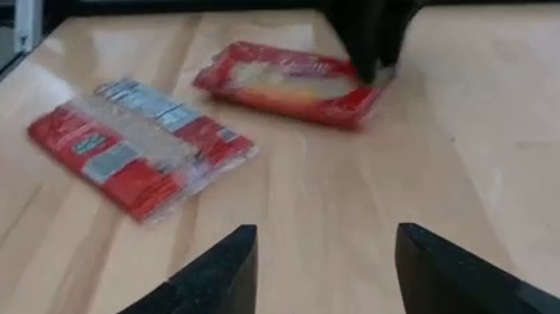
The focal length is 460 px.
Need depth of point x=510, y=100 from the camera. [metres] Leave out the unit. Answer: 0.385
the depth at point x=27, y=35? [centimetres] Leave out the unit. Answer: 50.8
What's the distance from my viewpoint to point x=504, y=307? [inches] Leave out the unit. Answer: 2.6
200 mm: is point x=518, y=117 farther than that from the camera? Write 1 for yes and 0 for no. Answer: 1
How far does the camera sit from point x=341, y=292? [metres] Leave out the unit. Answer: 0.235
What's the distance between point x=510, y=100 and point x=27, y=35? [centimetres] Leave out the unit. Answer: 50.0
